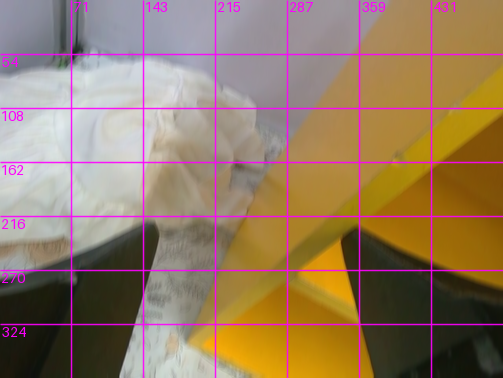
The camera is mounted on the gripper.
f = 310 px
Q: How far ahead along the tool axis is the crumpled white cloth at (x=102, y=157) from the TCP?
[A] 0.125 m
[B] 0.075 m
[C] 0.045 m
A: [A] 0.125 m
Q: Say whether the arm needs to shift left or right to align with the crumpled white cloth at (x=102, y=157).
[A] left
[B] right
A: [A] left
